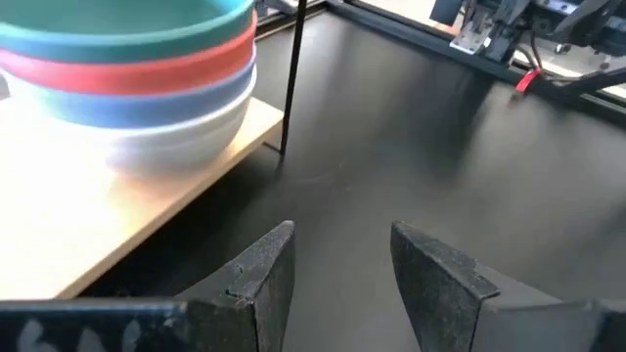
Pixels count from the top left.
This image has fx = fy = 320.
What's the lateral misalignment of the thin black post at (x=291, y=79) relative to the jaws?
1.3 inches left

What distance along the pointing axis separates the jaws from the thin black post at (x=291, y=79)?
8.4 inches

